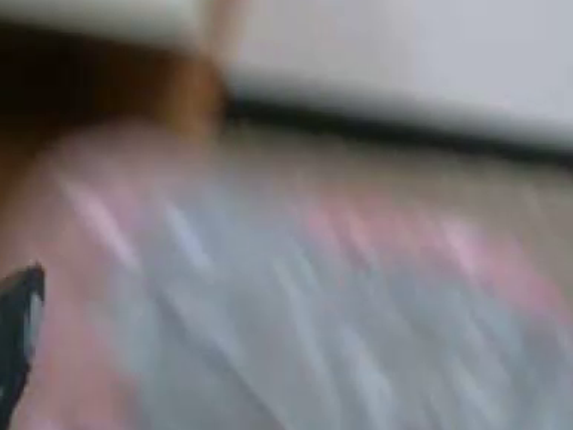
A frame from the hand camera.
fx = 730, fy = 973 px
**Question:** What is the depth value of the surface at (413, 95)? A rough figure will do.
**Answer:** Roughly 80 centimetres.

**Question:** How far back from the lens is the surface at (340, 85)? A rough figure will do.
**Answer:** I'd say 76 centimetres.

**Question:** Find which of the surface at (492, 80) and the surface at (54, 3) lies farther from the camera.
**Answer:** I'd go with the surface at (492, 80).

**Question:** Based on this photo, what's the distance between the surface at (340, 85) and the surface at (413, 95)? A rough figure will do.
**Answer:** It's about 9 centimetres.

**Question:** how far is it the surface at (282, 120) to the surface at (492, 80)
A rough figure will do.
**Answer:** Approximately 24 centimetres.

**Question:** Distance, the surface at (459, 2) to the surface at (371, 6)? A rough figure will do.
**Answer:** 10 centimetres

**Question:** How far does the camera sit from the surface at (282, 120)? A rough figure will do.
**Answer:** Roughly 76 centimetres from the viewpoint.

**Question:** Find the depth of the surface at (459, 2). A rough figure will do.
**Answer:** About 75 centimetres.

